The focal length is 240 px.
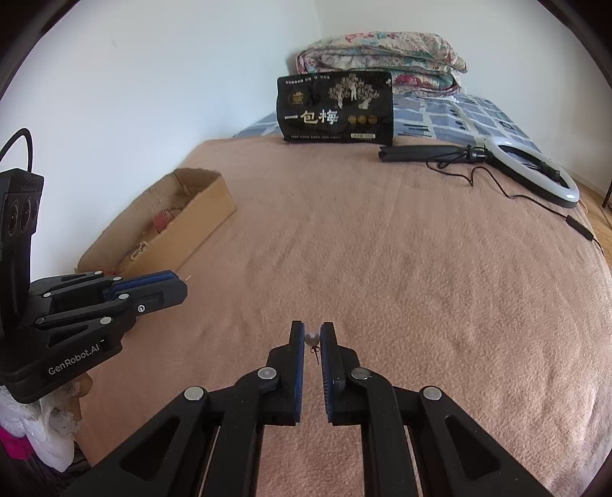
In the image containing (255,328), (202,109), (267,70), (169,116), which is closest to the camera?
(255,328)

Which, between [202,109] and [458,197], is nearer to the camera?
[458,197]

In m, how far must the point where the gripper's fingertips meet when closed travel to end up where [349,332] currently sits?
0.069

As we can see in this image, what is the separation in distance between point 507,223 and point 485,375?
0.209 m

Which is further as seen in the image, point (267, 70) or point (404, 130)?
point (267, 70)

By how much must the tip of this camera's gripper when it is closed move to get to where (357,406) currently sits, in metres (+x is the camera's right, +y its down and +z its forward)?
(0.015, 0.011, -0.062)

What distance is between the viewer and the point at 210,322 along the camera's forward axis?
21.7 cm

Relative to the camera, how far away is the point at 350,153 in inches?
15.30

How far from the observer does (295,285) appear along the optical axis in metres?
0.228

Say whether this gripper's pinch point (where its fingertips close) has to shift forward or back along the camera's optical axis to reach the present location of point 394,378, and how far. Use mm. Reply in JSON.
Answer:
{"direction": "forward", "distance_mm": 25}

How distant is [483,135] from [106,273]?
914mm

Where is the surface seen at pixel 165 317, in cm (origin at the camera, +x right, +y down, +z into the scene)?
(-16.5, 6.0, 23.1)

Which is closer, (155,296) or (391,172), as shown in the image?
(155,296)

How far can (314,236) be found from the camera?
266 millimetres

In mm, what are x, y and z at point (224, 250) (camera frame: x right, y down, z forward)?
(-104, -18, 281)

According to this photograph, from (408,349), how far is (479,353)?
0.065m

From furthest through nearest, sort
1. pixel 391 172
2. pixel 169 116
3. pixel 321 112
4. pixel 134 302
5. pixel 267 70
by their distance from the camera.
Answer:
pixel 267 70 > pixel 169 116 > pixel 321 112 > pixel 391 172 > pixel 134 302

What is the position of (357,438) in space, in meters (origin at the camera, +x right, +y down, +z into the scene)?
(0.035, 0.123, 0.131)

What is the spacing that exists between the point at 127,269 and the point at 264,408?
0.233 m

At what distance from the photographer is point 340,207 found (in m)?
0.291

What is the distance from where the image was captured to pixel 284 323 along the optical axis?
203 mm

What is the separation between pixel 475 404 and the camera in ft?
0.400

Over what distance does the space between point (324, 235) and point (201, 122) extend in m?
0.593

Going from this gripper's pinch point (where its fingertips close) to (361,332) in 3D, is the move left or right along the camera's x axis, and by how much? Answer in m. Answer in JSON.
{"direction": "right", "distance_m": 0.043}

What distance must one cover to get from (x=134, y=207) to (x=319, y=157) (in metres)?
0.348

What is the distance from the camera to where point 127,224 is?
31.9cm

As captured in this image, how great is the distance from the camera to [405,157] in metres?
0.336
